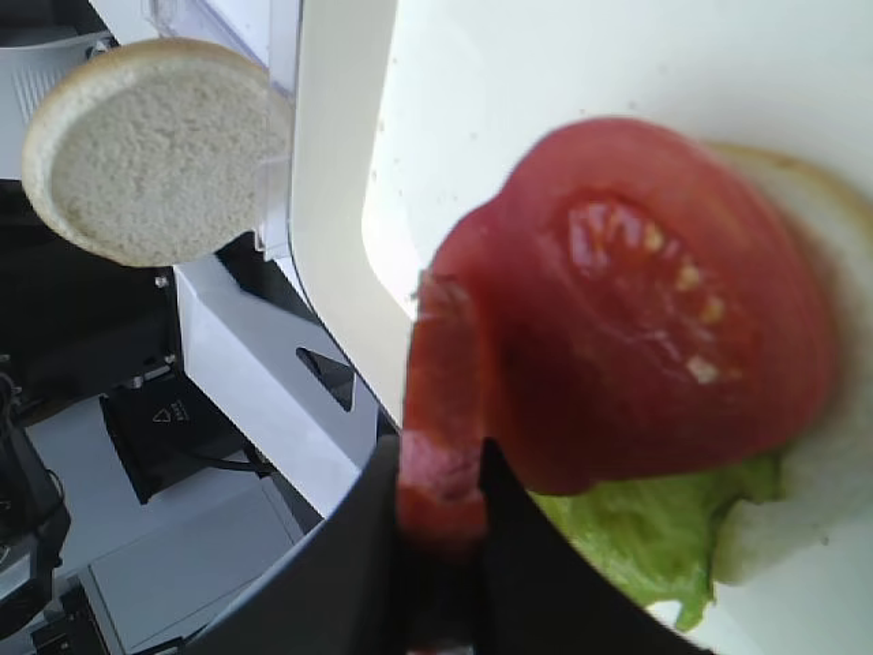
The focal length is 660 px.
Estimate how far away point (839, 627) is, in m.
0.131
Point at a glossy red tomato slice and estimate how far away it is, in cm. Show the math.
Pixel: (652, 324)
Edge pixels: (574, 126), (689, 470)
Size in the image = √((689 - 574)² + (470 - 126)²) = 363 px
Actual size ≈ 6.2 cm
Distance from the camera = focal length × actual size / size in the image = 660 × 6.2 / 363 = 11.3 cm
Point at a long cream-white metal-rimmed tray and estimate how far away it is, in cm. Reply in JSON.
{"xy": [426, 96], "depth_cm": 18.5}
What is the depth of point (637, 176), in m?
0.097
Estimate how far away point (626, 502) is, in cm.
14.0
